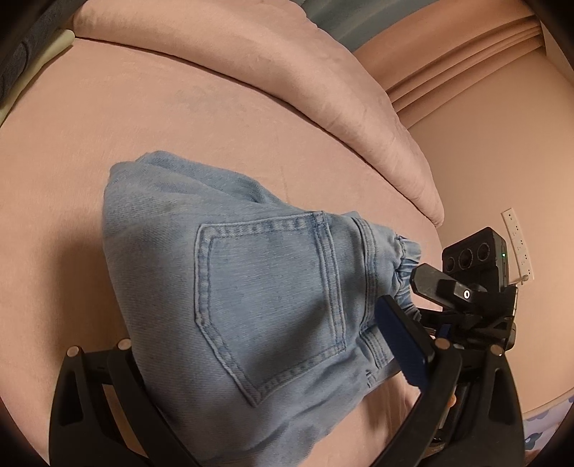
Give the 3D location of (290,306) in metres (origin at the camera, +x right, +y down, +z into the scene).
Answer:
(0.002, 0.033, 0.105)

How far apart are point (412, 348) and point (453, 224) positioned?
117.0cm

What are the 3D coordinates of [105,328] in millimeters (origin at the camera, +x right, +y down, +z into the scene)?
(-92, 46, 78)

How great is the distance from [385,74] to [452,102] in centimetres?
46.2

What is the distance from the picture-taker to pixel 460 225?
34.51 inches

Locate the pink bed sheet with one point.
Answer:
(90, 126)

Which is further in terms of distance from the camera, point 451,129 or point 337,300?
point 451,129

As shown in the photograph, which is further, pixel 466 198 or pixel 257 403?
pixel 466 198

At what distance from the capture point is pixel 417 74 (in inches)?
27.90

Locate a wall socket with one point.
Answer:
[517, 244]

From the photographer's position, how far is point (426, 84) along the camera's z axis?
29.16 inches

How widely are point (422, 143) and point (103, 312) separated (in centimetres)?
137.8

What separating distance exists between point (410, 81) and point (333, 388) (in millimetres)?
1208

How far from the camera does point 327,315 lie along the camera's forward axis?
0.364 feet

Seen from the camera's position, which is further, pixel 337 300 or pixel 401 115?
pixel 401 115

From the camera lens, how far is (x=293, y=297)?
4.16 inches

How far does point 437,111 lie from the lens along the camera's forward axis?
0.884 metres

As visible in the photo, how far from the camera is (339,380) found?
112 mm

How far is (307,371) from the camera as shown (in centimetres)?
10.3
